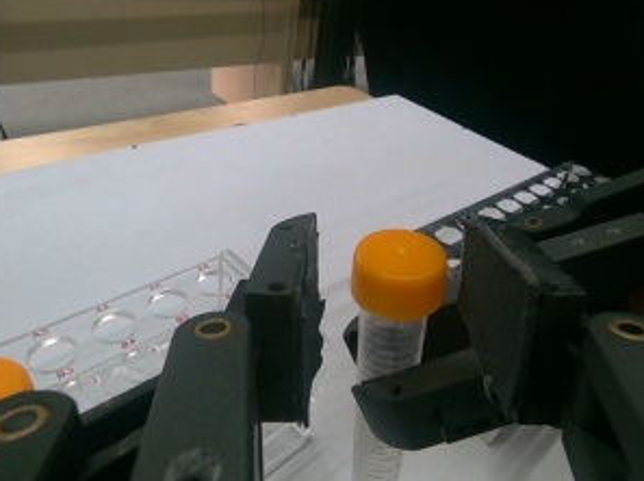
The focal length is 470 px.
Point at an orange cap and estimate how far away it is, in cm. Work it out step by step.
Location: (397, 261)
Endpoints: (352, 275), (445, 275)
Apparent span = 445 - 352 = 93 px
True span ≈ 2.0 cm
Depth = focal length · true span / apparent span = 470 · 2.0 / 93 = 10.1 cm
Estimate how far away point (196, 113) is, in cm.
58.1
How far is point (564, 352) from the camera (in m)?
0.072
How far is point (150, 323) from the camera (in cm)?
19.7
